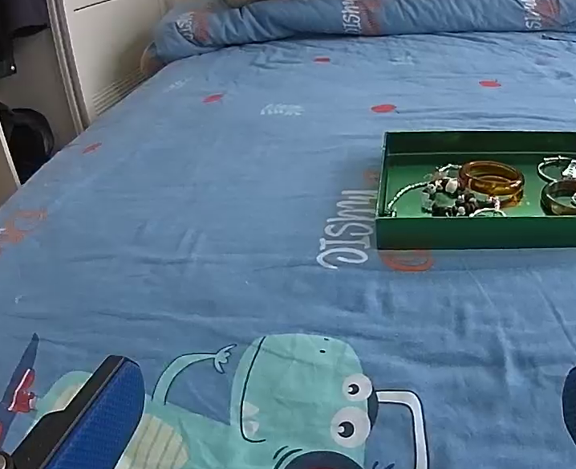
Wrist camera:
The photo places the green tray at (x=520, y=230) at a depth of 421 mm.
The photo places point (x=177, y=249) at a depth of 530 mm.
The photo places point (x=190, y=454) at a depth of 320 mm.
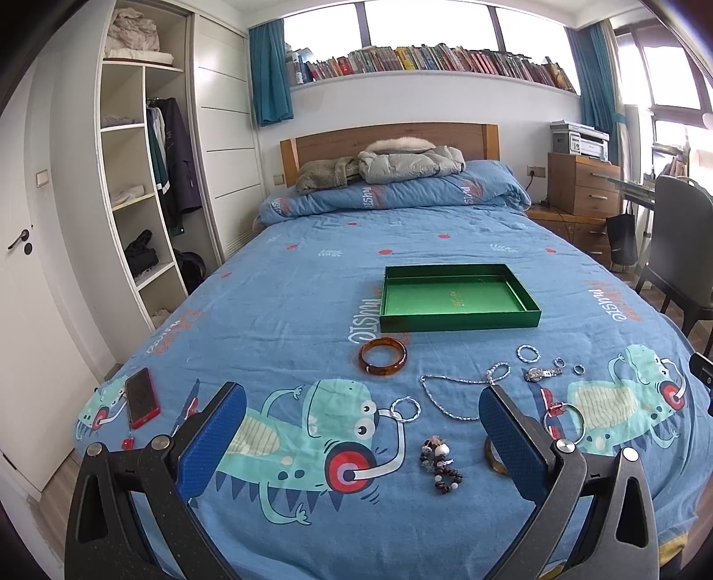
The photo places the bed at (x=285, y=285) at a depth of 720 mm.
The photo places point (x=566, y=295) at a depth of 515 mm.
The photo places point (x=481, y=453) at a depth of 269 mm.
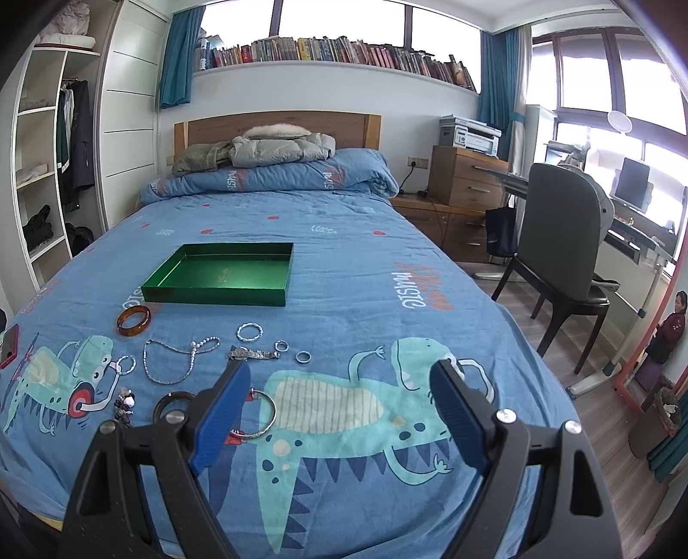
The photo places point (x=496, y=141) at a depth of 1509 mm.
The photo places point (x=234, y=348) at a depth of 359 mm.
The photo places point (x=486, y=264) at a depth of 1913 mm.
